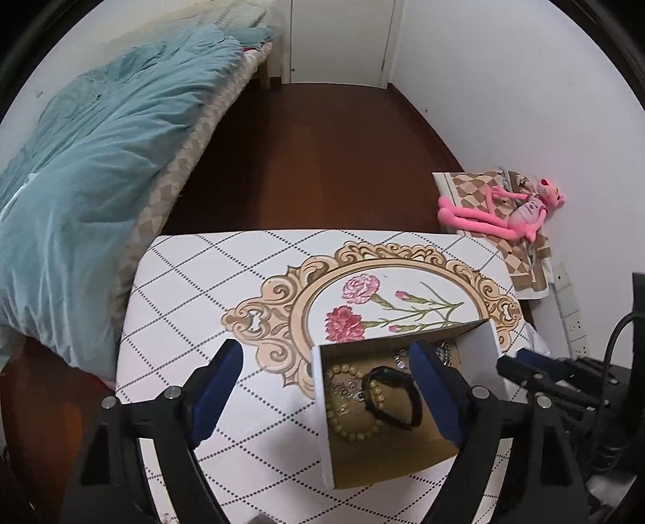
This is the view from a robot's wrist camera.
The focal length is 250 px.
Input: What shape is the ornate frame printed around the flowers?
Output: Oval
Input: In three-dimensional space, how far apart are the tablecloth at x=193, y=290 and the spot at pixel x=490, y=408 (cm)?
Output: around 30.4 centimeters
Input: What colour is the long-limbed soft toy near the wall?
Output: The soft toy is pink.
Input: Quick one: the spot at pixel x=471, y=90 or the spot at pixel x=254, y=350, which is farther out from the camera?
Output: the spot at pixel x=471, y=90
Input: Let me know the depth of the tablecloth at x=193, y=290. I need it in cm.
Output: around 27.2 centimeters
Input: I need to know which of the spot at pixel x=393, y=121 and the spot at pixel x=333, y=298 is farther from the camera.
Output: the spot at pixel x=393, y=121
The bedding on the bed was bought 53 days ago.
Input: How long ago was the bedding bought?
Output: 53 days ago
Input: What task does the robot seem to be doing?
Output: It seems to be picking up or placing bracelets in an open box on the table.
